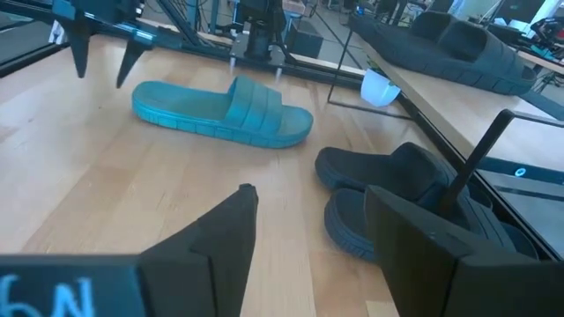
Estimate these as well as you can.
> With only rightward moves allowed in the camera's view, which of the teal slide seen at (x=243, y=115) or the black slide seen at (x=445, y=48) should be moved to close the gap between them?
The teal slide.
> If the gripper moved sideways into the teal slide seen at (x=243, y=115), which side of the gripper, right or left, would lead into the contact, as the camera sees it?
Left.
> Looking from the bottom of the picture upward, is the black slide seen at (x=445, y=48) seen later than the teal slide seen at (x=243, y=115)?
Yes.
